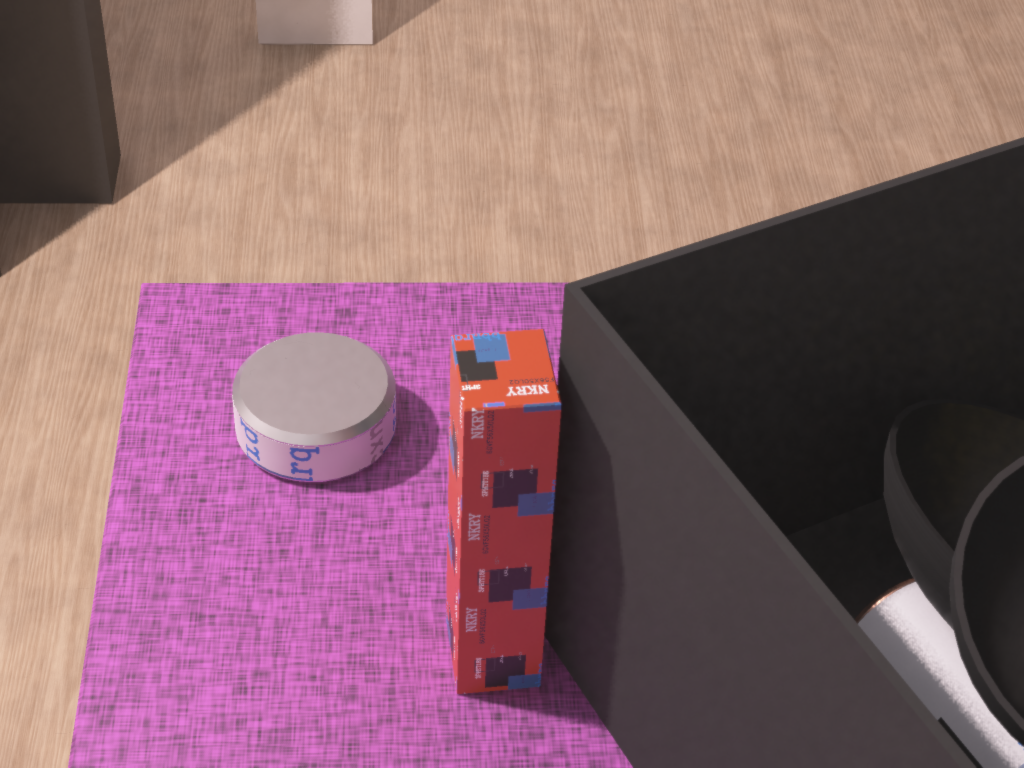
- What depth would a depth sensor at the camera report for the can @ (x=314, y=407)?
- 96.4 cm
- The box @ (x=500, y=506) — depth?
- 79.2 cm
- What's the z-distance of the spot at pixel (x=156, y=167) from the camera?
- 234.5 cm
